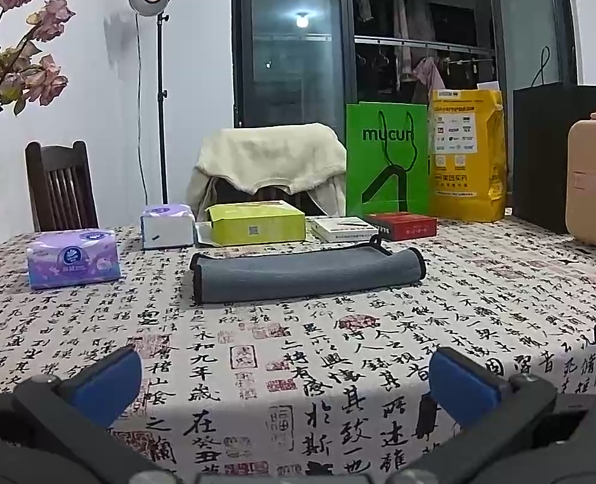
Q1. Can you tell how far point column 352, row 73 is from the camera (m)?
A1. 2.41 meters

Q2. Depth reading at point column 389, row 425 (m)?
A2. 0.34 meters

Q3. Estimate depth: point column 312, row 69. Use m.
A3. 2.42 meters

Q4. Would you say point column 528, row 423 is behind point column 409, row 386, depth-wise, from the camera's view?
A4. no

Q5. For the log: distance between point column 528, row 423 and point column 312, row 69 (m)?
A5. 2.56 meters

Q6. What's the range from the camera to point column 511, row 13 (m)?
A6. 2.49 meters

